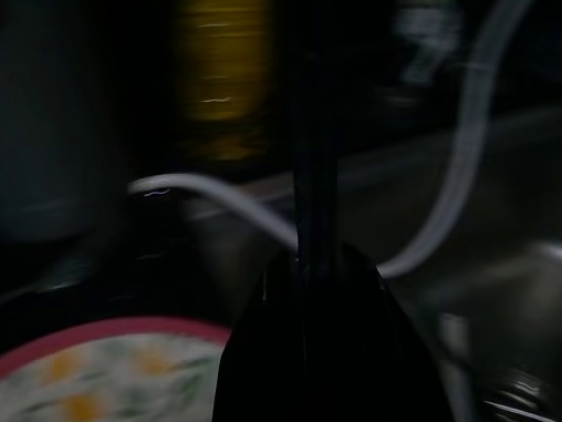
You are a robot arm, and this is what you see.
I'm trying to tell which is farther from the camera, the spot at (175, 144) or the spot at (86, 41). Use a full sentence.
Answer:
For the spot at (175, 144) versus the spot at (86, 41), the deeper object is the spot at (175, 144).
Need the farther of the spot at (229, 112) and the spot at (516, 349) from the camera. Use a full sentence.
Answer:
Depth comparison of the spot at (229, 112) and the spot at (516, 349): the farther is the spot at (516, 349).
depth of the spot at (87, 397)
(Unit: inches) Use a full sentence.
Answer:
The image puts the spot at (87, 397) at a depth of 8.2 inches.
